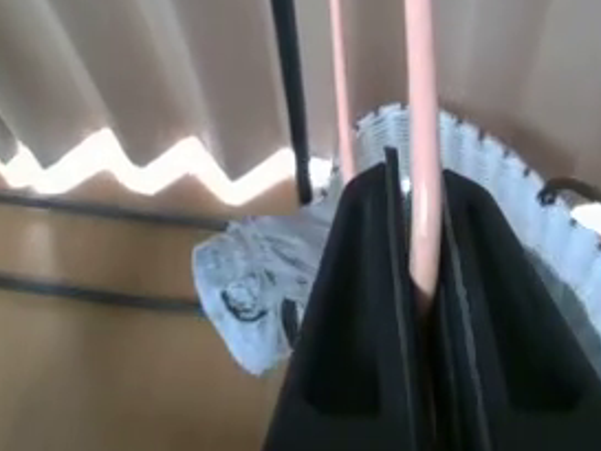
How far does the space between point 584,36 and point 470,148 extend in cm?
26.5

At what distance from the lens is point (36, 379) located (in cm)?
116.1

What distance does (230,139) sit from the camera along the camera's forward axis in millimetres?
1248

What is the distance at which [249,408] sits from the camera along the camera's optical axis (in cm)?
111.5

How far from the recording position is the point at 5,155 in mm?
1329

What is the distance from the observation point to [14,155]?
133.6 cm

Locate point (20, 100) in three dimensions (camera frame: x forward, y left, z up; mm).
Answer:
(1173, 440, 200)

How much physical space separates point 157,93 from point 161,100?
0.058 ft

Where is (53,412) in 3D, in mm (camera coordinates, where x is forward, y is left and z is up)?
(1135, 375, -287)

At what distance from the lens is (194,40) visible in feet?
3.438

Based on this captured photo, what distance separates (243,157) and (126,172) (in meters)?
0.212

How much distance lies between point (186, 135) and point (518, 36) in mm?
603

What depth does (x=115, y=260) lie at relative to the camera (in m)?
1.243

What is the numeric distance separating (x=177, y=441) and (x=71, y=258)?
368 mm

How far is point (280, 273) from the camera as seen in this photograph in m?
0.703

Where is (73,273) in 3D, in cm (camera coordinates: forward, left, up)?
(123.8, 37.7, -8.1)

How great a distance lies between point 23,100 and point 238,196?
0.379 metres

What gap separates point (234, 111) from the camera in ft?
3.892
